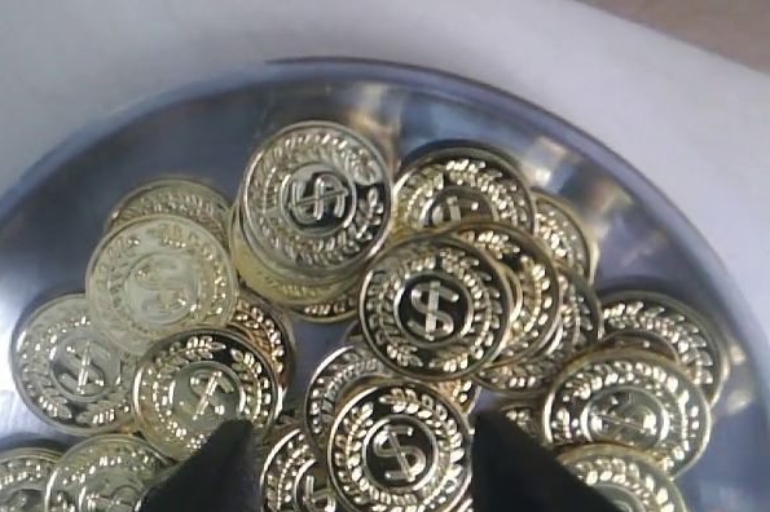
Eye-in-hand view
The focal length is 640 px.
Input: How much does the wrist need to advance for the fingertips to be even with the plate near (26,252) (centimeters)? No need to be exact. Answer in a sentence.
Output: Measured along the approach axis, the fingertips are short of the plate near (26,252) by 5 centimeters.
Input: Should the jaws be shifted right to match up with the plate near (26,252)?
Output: No
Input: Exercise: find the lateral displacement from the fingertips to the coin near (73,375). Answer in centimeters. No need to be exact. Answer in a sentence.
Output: To be in line with the coin near (73,375), the fingertips should slide 7 centimeters left.
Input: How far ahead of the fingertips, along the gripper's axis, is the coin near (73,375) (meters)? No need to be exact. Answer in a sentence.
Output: Counting only the direction the gripper points, the coin near (73,375) is ahead of the jaw tips by 0.04 meters.
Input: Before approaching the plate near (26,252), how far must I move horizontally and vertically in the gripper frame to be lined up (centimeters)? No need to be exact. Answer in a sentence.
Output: The sideways and vertical offset from the gripper's axis to the plate near (26,252) is 8 centimeters left and 3 centimeters up.
